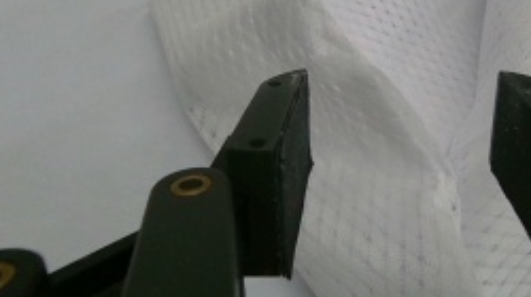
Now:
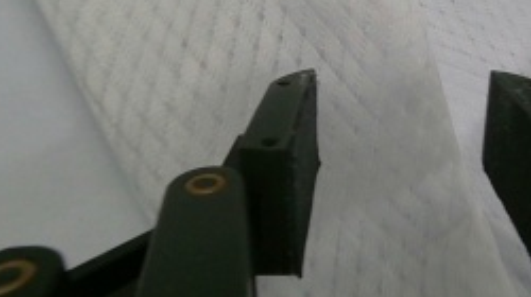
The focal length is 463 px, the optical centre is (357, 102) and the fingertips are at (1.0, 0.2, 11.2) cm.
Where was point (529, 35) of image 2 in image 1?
[459, 75]
